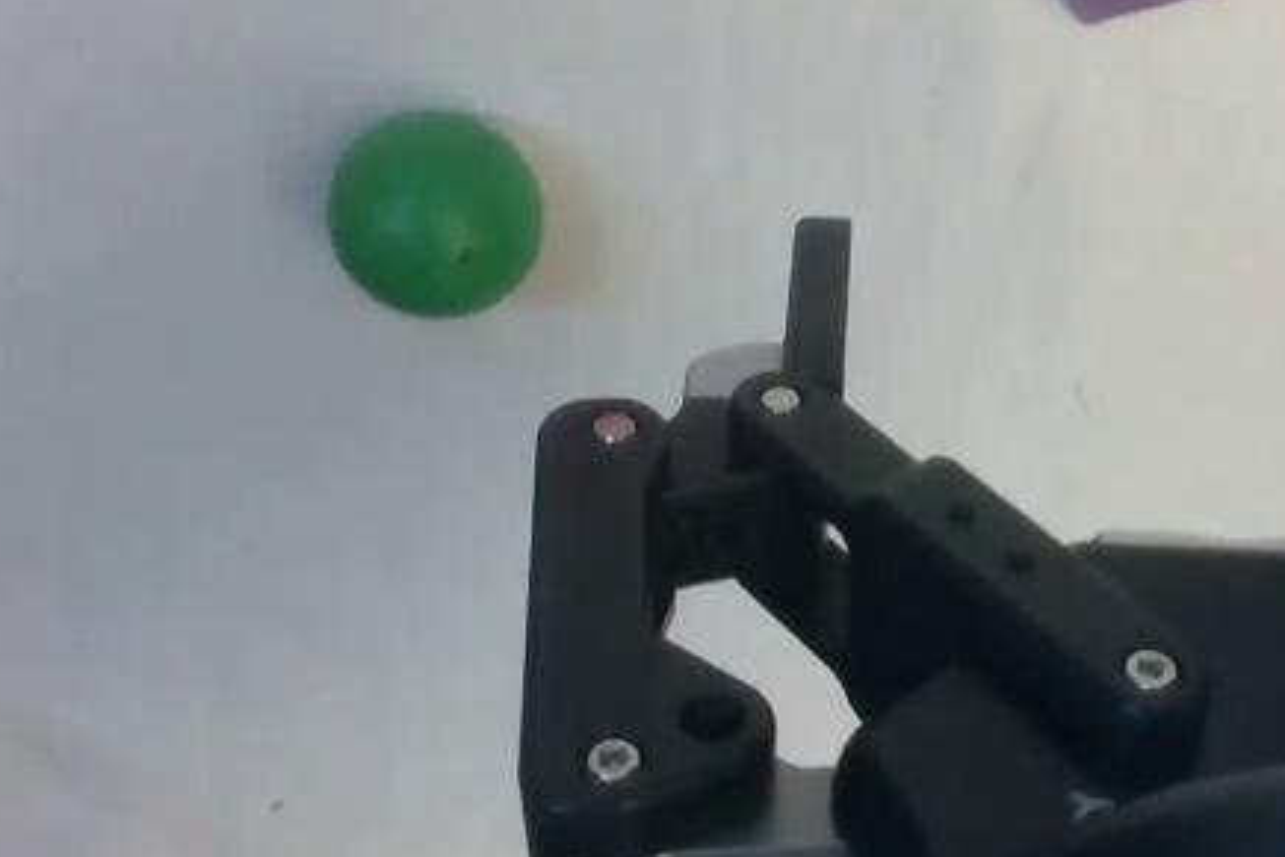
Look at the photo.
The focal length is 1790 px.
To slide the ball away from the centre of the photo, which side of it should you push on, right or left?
Right

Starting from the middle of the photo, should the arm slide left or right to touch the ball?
Left

